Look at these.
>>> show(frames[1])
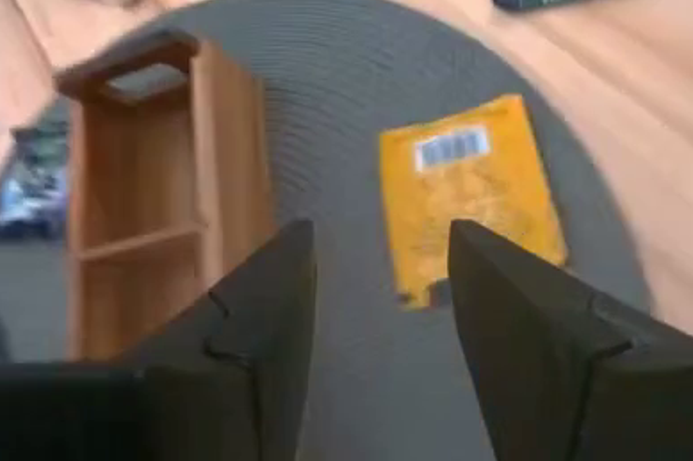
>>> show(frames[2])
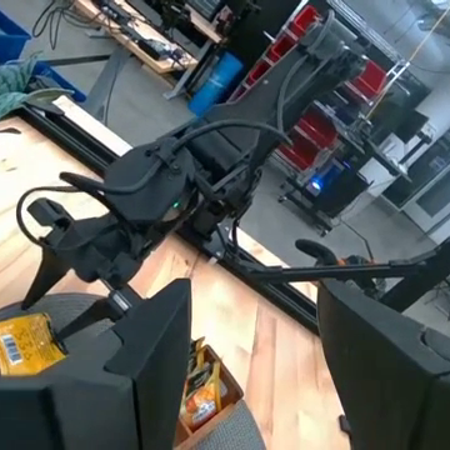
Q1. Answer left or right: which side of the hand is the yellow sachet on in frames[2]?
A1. left

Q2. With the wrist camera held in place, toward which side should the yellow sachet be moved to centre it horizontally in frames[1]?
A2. left

